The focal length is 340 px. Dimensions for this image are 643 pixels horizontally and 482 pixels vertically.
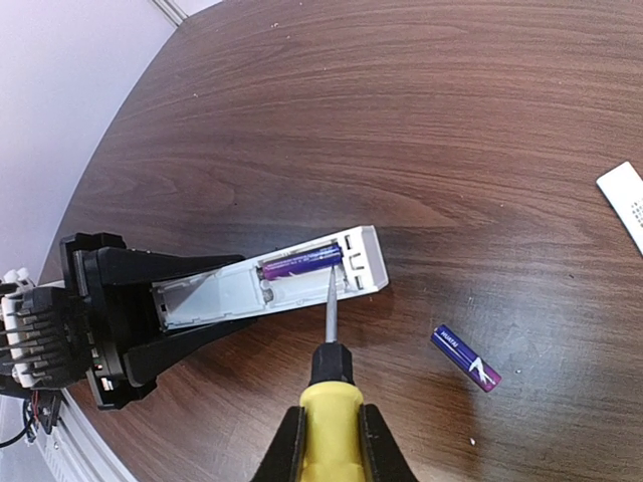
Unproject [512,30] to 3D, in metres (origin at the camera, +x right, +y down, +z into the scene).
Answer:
(0.161, -0.180, 0.226)

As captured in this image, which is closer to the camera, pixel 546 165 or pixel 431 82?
pixel 546 165

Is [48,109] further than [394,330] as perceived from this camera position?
Yes

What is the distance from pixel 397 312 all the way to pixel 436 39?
23.7cm

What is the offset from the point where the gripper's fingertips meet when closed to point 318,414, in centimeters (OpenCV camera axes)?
(-0.4, -0.8, -0.9)

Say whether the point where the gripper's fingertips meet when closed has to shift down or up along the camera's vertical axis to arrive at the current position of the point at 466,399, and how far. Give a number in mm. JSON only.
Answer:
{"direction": "down", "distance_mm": 27}

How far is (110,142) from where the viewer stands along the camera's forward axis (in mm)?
492

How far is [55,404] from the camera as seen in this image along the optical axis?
0.29 m

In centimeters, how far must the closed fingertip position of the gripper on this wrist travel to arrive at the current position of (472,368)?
9.1

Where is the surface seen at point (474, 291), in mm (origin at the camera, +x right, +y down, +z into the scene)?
(80, 28, 171)

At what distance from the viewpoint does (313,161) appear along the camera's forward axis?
257mm

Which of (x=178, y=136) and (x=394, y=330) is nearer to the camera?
(x=394, y=330)

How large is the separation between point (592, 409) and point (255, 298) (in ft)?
0.60

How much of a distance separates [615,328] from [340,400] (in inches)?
5.97

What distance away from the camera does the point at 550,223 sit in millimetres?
165

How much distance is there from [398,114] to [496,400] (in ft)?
0.66

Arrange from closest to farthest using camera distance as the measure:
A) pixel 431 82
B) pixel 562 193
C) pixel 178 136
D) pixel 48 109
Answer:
pixel 562 193 < pixel 431 82 < pixel 178 136 < pixel 48 109

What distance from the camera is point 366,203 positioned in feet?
0.73

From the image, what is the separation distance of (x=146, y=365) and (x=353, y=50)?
30.9 centimetres

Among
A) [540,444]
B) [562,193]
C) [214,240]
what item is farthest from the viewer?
[214,240]

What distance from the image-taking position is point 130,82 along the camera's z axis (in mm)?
559

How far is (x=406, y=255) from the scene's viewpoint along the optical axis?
197mm

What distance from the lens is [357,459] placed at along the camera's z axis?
0.07m

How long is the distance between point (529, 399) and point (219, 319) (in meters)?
0.17

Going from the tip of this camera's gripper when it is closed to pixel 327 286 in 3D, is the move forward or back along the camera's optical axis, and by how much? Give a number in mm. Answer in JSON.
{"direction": "forward", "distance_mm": 66}

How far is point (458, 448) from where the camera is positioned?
14.2cm

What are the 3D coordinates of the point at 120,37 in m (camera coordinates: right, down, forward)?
(-0.430, -0.420, 0.534)
